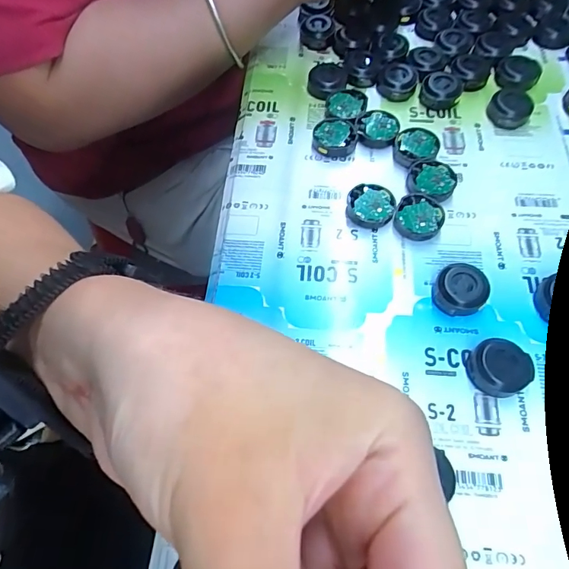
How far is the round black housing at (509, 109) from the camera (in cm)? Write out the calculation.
Edge pixels: (486, 109), (533, 109)
Physical size: about 3.5 cm
Apparent size = 533 - 486 = 47 px
Focal length: about 450 px
Depth = focal length * physical size / apparent size = 450 * 3.5 / 47 = 33.5 cm
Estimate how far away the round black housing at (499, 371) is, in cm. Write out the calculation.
Edge pixels: (465, 367), (534, 368)
Physical size: about 3.7 cm
Apparent size = sqrt((534 - 465)^2 + (368 - 367)^2) = 69 px
Depth = focal length * physical size / apparent size = 450 * 3.7 / 69 = 24.1 cm
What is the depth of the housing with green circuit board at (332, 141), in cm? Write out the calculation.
Edge pixels: (312, 138), (357, 138)
Physical size: about 3.2 cm
Apparent size = 357 - 312 = 45 px
Depth = focal length * physical size / apparent size = 450 * 3.2 / 45 = 32.0 cm
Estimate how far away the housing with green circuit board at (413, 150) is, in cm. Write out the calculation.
Edge pixels: (393, 147), (440, 147)
Physical size: about 3.3 cm
Apparent size = 440 - 393 = 47 px
Depth = focal length * physical size / apparent size = 450 * 3.3 / 47 = 31.6 cm
